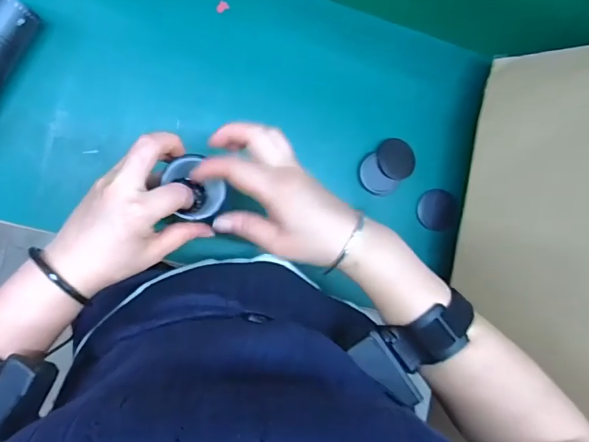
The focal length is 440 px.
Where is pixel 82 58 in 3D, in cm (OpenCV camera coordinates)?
(-23.4, -18.0, 46.8)

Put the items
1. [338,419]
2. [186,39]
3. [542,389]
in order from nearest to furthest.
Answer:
[338,419], [542,389], [186,39]

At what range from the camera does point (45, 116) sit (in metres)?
0.467

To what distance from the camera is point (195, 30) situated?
498mm

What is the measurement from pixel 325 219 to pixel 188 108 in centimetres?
26.4

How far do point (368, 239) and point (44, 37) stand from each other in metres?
0.404

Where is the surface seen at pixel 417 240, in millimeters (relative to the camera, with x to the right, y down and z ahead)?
(147, 23, 557)

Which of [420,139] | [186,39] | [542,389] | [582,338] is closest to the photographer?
[542,389]

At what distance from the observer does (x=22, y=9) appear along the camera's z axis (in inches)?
16.21

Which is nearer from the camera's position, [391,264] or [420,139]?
[391,264]

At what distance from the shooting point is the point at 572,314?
46.6 cm

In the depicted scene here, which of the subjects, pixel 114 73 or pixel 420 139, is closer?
pixel 114 73

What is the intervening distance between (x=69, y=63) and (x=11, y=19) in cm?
6.9

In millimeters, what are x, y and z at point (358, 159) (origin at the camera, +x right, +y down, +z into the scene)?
(77, -75, 550)

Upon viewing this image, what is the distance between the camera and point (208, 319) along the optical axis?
0.327 metres

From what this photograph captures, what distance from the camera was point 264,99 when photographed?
526mm

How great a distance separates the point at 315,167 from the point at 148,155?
0.271 meters

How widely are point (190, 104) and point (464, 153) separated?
327 millimetres

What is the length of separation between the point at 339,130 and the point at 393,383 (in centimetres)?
30.5

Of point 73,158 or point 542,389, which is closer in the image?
point 542,389

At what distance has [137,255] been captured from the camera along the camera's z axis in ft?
1.051

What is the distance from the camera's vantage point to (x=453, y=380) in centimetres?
35.0

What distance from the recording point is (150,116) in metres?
0.499
